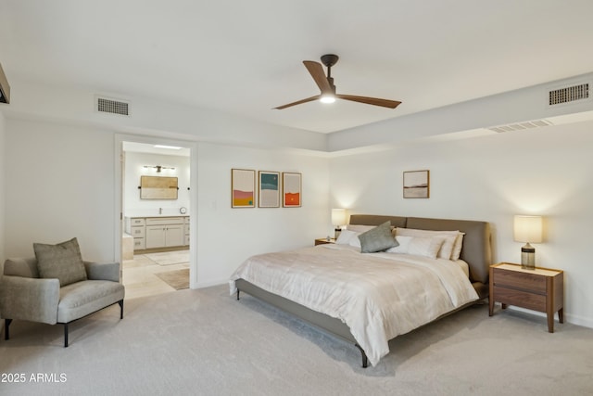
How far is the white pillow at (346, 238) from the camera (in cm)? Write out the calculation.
Edges: (335, 240), (358, 240)
Physical span ≈ 37.0 cm
Span in pixels = 358 − 335 = 23 px
Focal length ≈ 320 px
Depth = focal length × physical span ÷ span in pixels = 320 × 37.0 ÷ 23 = 514.8 cm
